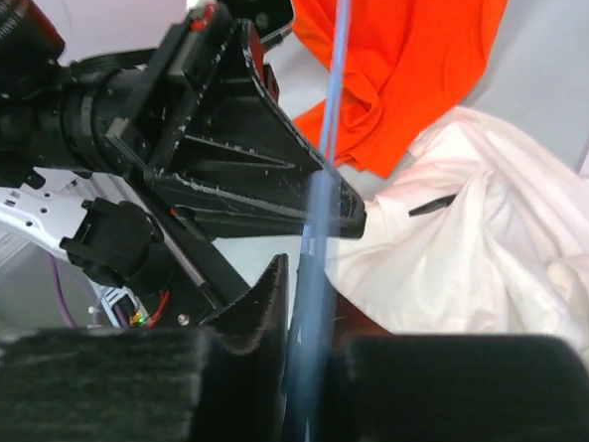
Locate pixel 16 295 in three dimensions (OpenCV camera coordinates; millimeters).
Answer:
(-432, 116, 599)

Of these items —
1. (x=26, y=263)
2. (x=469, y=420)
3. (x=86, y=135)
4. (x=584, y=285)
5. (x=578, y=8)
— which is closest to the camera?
(x=469, y=420)

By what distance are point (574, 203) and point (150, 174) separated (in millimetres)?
440

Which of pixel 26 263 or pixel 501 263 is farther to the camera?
pixel 26 263

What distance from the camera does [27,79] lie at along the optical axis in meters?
0.182

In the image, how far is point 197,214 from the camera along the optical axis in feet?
0.590

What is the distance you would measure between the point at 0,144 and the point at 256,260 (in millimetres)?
324

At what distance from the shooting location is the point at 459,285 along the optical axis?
0.362m

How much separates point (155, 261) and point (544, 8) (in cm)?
66.5

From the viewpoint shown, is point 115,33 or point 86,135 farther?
point 115,33

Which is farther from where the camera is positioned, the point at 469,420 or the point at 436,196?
the point at 436,196

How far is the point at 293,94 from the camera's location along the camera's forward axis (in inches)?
25.26

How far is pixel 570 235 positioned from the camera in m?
0.386

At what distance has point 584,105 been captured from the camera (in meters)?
0.470

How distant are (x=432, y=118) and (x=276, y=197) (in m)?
0.409

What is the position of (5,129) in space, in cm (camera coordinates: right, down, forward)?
(-15.1, -4.8, 20.2)

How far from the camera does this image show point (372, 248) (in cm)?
41.7

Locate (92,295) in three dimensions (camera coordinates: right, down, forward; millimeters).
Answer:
(-287, 106, 550)

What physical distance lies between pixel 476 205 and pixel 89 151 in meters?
0.323

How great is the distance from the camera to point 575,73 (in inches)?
19.58

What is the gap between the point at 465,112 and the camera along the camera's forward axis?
0.488 m

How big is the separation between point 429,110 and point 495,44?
0.588 feet

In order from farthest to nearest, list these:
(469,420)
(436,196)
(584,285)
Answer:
(436,196)
(584,285)
(469,420)
